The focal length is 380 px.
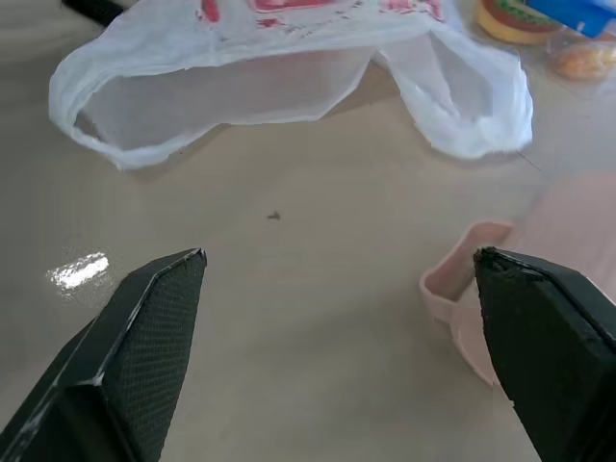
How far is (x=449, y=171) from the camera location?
0.881 ft

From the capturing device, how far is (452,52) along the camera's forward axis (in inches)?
11.01

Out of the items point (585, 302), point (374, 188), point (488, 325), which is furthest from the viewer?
point (374, 188)

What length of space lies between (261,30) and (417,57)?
117mm

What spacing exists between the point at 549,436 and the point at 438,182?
0.699ft

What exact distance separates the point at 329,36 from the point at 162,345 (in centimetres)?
26.0

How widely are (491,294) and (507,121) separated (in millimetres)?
235

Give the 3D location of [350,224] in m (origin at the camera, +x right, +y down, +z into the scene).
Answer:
(0.030, -0.004, 0.239)

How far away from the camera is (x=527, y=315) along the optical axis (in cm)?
7.4

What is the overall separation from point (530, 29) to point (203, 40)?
1.027 feet

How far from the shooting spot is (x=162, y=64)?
0.252 metres

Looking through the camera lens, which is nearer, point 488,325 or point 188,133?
point 488,325

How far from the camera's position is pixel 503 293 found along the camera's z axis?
84 millimetres

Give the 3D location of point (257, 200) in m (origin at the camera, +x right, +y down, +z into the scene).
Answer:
(-0.030, -0.020, 0.252)

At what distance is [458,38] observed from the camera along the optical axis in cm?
26.9

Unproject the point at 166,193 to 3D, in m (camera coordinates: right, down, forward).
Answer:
(-0.092, -0.025, 0.256)

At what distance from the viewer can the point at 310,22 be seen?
10.89 inches

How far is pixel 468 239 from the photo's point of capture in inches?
8.61

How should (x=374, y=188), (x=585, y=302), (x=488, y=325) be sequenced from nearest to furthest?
1. (x=585, y=302)
2. (x=488, y=325)
3. (x=374, y=188)

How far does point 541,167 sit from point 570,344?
0.252m

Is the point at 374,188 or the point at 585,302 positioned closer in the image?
the point at 585,302

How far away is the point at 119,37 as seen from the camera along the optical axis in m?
0.257
